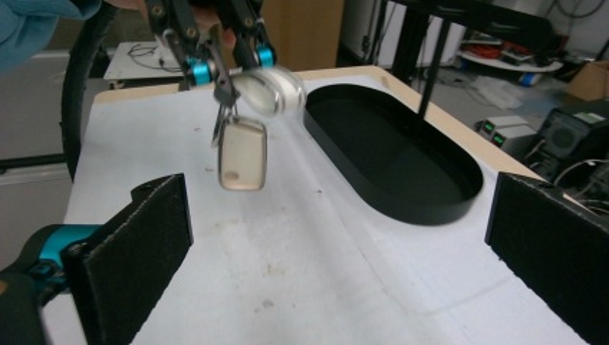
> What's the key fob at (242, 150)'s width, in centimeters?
3.6 centimeters
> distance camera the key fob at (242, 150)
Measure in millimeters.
239 millimeters
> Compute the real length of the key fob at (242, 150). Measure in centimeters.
5.6 centimeters
